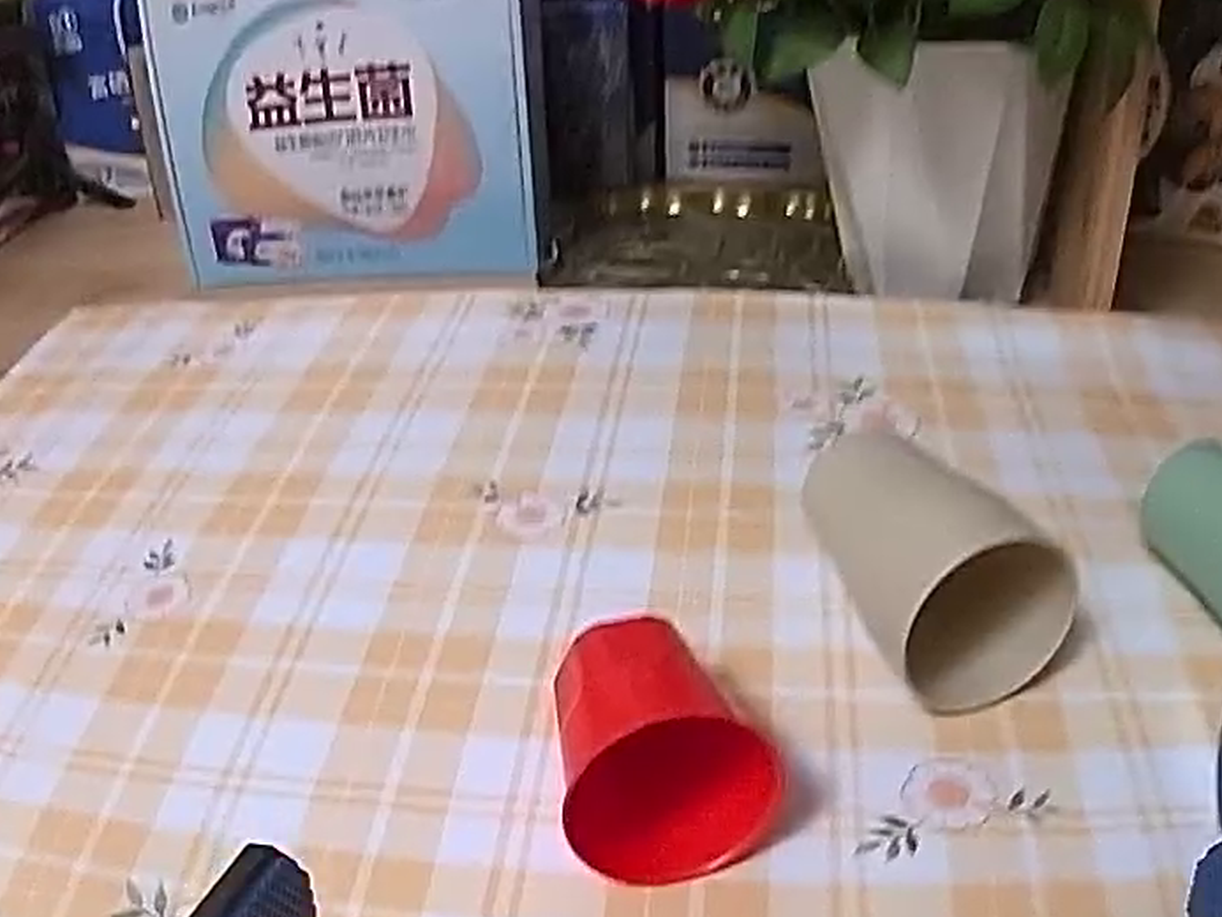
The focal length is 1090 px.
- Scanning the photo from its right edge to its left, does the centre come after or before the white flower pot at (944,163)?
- after
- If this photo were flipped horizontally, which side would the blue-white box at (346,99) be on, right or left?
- right
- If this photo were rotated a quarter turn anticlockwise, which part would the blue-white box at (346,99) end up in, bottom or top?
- bottom
